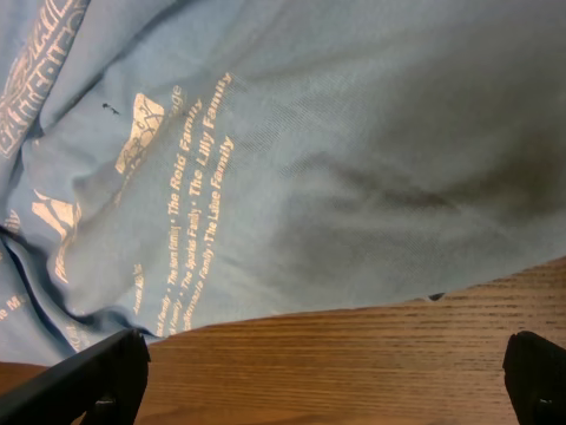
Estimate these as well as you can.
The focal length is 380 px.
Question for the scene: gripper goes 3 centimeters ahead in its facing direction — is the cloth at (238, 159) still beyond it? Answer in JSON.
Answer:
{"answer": true}
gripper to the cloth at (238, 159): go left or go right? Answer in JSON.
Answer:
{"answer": "left"}
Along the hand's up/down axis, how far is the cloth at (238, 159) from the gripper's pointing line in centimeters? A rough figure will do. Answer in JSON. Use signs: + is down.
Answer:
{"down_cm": -3}
